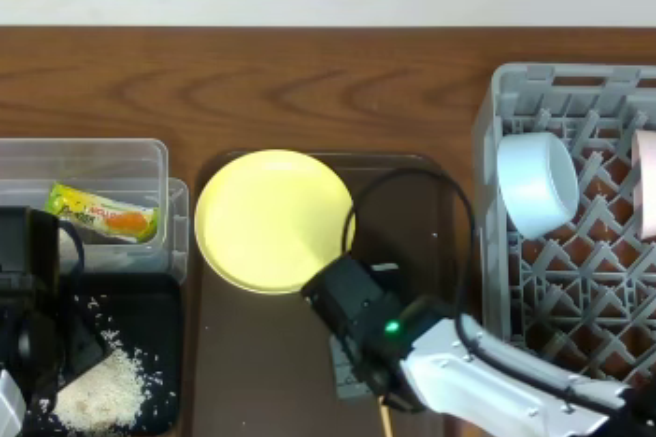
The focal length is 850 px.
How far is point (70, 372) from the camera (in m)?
0.70
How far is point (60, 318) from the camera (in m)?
0.70
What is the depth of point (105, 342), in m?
0.73
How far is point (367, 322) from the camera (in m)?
0.71
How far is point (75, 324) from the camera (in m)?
0.71
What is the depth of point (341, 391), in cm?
83.2
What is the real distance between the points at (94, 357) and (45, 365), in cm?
14.0
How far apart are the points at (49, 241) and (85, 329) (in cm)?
11.1
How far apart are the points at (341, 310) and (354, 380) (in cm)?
12.2
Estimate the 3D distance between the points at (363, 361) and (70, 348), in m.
0.24
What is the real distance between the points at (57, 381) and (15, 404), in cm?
17.9
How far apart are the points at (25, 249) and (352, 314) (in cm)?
26.7
